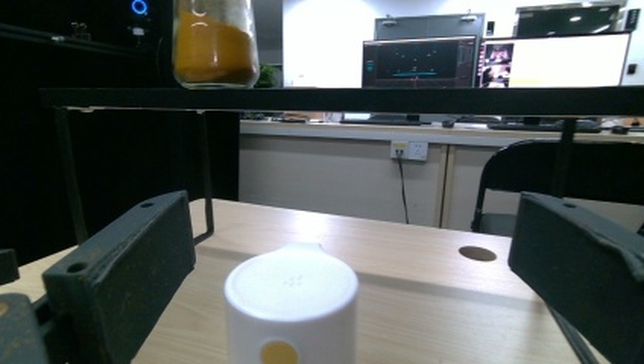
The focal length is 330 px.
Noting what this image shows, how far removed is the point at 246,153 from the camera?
1.913m

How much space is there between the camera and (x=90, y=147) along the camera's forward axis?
4.137 feet

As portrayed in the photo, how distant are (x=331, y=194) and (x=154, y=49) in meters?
1.111

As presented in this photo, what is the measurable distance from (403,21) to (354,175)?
2.114 metres

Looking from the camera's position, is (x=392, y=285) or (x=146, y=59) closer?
(x=392, y=285)

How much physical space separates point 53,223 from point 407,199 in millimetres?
1483

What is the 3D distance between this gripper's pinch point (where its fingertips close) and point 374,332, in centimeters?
25.6

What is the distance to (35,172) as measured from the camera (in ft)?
3.746

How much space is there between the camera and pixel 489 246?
20.60 inches

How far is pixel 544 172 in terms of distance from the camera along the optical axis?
88.9cm

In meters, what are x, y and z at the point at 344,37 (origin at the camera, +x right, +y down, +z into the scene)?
(0.233, -1.495, 3.412)

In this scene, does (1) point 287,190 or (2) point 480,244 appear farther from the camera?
(1) point 287,190

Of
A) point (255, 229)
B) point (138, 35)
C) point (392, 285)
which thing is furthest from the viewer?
point (138, 35)

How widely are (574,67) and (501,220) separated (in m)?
0.890

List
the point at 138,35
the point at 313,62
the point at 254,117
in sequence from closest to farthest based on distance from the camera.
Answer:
the point at 138,35, the point at 254,117, the point at 313,62

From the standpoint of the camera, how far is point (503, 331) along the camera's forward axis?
330 mm

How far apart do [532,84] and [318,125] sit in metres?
1.064

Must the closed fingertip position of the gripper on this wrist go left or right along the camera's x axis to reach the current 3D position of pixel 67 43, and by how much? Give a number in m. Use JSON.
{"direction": "left", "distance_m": 0.912}

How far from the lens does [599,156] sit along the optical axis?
82.3cm

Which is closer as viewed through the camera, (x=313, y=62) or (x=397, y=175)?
(x=397, y=175)

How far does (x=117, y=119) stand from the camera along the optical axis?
1350 millimetres

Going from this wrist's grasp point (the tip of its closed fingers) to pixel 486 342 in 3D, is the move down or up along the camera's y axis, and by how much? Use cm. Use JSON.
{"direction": "down", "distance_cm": 14.8}

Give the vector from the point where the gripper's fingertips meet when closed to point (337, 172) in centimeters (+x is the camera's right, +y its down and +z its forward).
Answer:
(7.8, -5.6, 163.5)

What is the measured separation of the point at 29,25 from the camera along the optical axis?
43.51 inches

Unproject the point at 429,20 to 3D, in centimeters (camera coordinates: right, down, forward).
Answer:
(98.6, -148.0, 302.0)

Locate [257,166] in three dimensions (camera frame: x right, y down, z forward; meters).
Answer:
(-0.368, -0.089, 1.906)

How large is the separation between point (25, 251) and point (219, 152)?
2.589 ft
